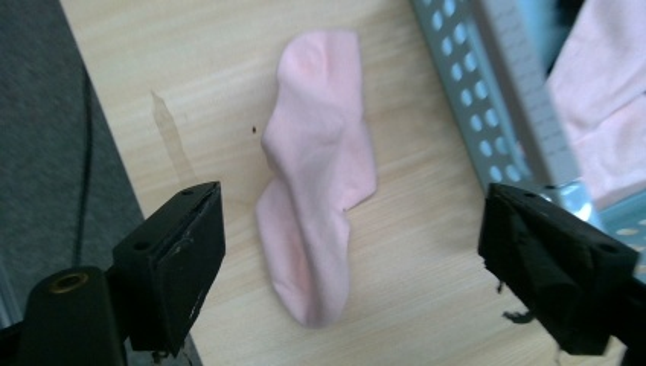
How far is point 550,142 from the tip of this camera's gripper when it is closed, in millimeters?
78

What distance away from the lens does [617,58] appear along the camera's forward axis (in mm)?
182

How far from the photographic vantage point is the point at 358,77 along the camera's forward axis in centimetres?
18.8

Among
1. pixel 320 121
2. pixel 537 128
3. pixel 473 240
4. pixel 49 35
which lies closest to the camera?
pixel 537 128

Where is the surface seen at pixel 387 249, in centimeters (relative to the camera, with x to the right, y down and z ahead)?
(3.9, 4.0, 20.1)

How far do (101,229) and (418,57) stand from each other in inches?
33.52

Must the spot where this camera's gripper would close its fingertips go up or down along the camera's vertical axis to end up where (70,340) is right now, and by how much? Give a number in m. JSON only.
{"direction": "down", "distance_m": 0.016}

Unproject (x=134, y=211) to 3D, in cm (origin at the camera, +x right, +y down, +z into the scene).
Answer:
(-45.3, 6.7, 79.1)

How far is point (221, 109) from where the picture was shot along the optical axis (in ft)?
0.64

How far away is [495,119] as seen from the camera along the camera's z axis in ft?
0.53

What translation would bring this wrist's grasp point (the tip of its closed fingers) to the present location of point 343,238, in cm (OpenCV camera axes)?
(0.3, 2.6, 8.5)

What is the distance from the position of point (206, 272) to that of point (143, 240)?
0.02 meters

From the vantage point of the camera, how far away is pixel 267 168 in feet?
0.64

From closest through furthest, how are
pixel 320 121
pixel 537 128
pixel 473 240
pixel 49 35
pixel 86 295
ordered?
pixel 86 295, pixel 537 128, pixel 320 121, pixel 473 240, pixel 49 35

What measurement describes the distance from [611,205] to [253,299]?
22.4cm

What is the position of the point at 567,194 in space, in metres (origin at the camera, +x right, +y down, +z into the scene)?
(0.091, 0.004, 0.122)

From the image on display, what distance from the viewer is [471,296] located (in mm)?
205

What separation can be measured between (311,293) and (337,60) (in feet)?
0.45

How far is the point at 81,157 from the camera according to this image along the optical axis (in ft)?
2.55

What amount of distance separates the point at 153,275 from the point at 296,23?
0.18 meters

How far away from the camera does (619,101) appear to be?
18.5 cm

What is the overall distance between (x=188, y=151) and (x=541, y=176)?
0.18 meters

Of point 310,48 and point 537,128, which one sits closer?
point 537,128

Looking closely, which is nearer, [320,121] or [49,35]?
[320,121]

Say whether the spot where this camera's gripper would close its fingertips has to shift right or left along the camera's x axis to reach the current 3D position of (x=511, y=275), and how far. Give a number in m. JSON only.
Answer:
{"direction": "right", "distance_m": 0.038}

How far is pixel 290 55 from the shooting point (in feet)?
0.59
